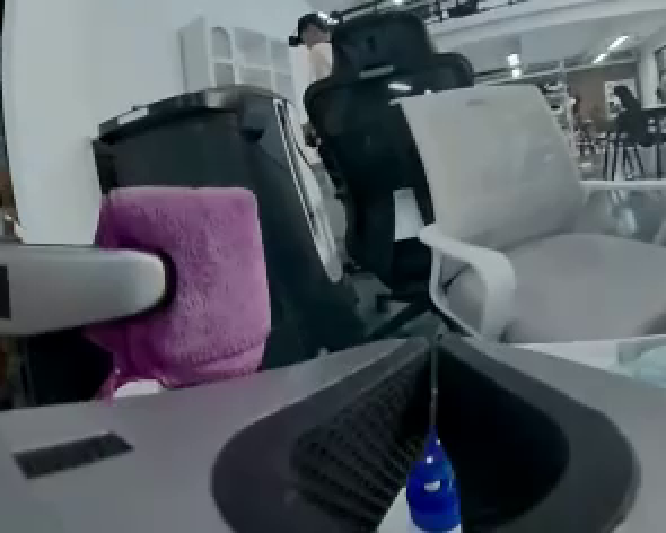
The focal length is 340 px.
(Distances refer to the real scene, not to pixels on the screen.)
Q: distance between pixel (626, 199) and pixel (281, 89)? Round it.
2.70 metres

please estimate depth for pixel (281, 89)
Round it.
2.66 metres

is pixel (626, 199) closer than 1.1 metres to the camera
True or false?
true

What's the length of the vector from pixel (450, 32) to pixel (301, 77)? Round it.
3.20 metres

